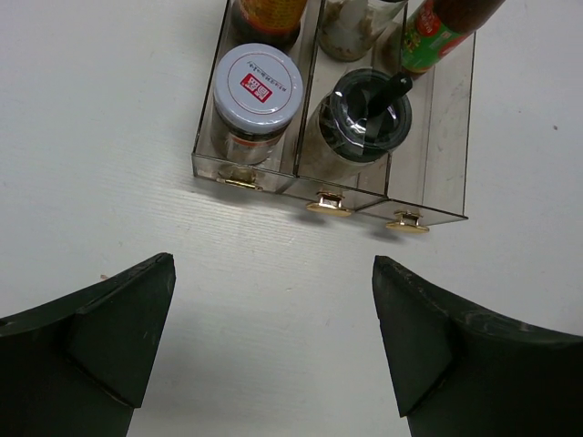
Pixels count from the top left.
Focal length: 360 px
Can you see if the grey-lidded jar at (257, 85) is left of the fingertips?
(A) No
(B) Yes
(B) Yes
